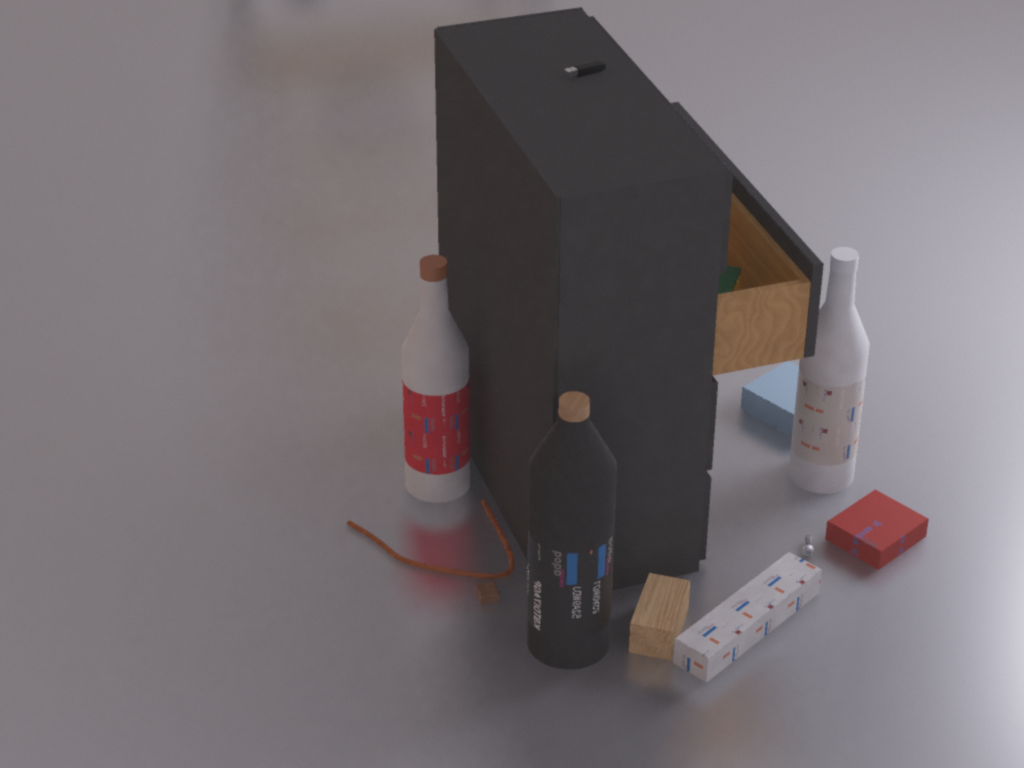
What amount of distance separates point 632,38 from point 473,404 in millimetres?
1217

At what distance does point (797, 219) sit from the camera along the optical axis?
294.4 centimetres

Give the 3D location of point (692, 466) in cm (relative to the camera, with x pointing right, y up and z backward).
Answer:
(19.2, -8.8, -220.6)

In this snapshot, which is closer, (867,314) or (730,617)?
(730,617)

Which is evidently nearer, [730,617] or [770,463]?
[730,617]

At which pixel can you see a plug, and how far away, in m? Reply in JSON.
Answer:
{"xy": [586, 68], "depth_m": 2.179}

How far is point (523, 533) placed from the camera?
2302mm

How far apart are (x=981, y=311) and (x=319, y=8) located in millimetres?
1355

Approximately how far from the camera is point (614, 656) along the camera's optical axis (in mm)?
2177

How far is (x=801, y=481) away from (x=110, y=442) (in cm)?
82.5

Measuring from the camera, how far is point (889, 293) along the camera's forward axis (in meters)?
2.779

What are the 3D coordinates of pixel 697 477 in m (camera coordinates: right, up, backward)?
(0.198, -0.100, -2.217)

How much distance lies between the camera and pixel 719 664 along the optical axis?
214.9 centimetres

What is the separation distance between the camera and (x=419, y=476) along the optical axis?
93.74 inches

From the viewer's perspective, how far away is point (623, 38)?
3443 mm

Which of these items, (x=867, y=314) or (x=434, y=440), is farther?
(x=867, y=314)

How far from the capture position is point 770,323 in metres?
2.148

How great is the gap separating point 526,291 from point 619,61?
11.22 inches
